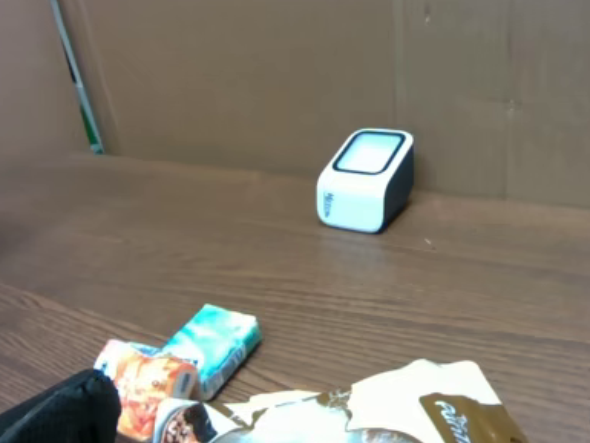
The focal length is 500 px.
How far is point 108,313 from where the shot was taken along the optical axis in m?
0.496

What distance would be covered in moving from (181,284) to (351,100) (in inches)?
13.22

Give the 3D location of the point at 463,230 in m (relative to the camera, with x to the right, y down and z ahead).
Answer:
(0.191, 0.010, 0.543)

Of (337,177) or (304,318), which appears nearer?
(304,318)

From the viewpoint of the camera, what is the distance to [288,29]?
692 mm

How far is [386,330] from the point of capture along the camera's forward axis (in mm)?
407

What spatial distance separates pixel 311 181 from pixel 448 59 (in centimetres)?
27.2

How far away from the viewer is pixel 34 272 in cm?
60.3

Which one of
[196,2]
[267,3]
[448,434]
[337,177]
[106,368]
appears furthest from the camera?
[196,2]

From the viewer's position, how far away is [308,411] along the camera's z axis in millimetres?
309

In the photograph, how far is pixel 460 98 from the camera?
0.588 metres

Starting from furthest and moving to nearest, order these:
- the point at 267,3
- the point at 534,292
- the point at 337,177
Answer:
the point at 267,3
the point at 337,177
the point at 534,292

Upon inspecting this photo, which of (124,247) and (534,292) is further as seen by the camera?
(124,247)

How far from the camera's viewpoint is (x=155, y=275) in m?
0.553

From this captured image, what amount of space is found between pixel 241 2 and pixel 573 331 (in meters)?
0.610

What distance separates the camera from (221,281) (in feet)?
1.713

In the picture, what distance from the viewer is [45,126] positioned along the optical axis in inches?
42.85

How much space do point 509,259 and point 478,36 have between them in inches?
10.31

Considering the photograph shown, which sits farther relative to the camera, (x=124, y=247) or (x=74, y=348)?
(x=124, y=247)

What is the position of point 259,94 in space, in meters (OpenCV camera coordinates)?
(-0.051, -0.194, 0.768)

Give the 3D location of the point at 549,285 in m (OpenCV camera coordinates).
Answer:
(0.230, 0.059, 0.426)

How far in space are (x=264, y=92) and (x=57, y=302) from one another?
1.336 ft

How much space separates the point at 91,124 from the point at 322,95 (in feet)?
1.871
